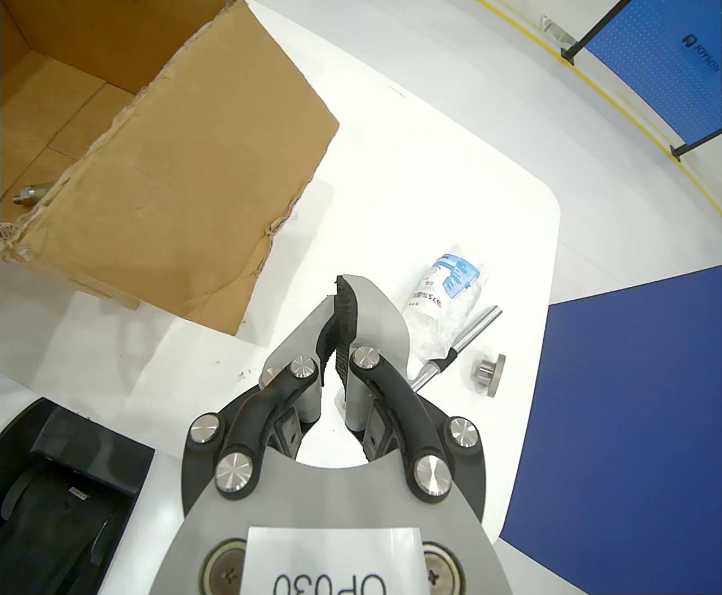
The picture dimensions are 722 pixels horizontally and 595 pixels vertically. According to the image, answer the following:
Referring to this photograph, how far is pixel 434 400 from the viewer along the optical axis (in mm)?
339

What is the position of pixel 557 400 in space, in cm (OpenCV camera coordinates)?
(52.3, 25.6, 62.7)

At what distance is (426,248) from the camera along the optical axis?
386 millimetres

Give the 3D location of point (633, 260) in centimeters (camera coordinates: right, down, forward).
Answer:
(185.2, -22.6, 156.5)

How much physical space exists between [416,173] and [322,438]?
0.386m

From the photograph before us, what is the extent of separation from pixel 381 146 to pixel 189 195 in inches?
12.31

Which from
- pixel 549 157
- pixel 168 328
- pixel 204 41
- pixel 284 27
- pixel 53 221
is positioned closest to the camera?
pixel 53 221

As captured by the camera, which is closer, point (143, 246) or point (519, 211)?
point (143, 246)

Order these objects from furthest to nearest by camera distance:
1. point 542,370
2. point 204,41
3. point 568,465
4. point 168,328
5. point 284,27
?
point 542,370, point 568,465, point 284,27, point 168,328, point 204,41

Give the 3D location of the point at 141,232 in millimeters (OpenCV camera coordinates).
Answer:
(-125, -39, 170)

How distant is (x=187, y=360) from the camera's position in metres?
0.285

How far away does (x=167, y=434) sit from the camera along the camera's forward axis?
0.267 m

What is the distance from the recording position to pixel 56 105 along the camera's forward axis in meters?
0.283

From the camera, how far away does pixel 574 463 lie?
0.525 m

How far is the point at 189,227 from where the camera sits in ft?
0.623

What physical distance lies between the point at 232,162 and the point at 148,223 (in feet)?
0.242

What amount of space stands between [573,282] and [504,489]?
57.57 inches

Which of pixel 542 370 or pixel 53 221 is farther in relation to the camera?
pixel 542 370

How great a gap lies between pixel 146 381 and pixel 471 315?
395 millimetres

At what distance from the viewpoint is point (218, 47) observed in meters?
0.184

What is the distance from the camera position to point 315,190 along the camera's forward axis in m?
0.361

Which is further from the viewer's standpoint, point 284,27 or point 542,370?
point 542,370

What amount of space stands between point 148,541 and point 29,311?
2.209 ft
